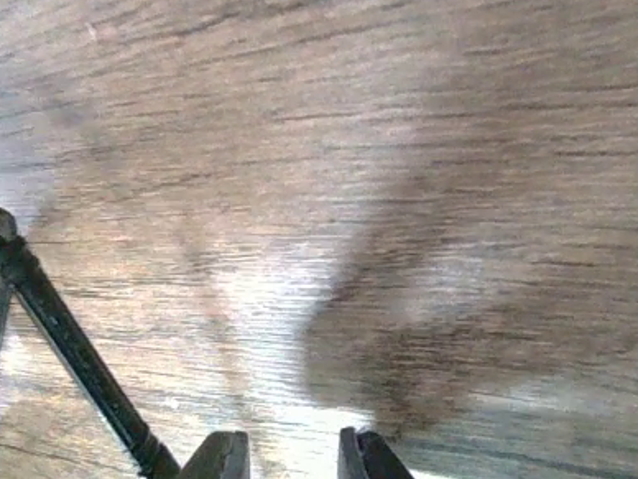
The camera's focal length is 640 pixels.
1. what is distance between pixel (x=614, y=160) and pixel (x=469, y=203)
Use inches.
0.6 in.
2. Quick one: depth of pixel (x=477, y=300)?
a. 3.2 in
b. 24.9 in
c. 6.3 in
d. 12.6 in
a. 3.2 in
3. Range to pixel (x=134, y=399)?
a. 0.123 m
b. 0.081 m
a. 0.123 m
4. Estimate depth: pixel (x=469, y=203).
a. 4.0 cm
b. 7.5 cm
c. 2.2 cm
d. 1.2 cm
b. 7.5 cm
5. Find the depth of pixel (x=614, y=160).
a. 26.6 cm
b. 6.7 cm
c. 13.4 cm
b. 6.7 cm
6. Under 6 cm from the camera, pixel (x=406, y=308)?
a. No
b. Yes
a. No
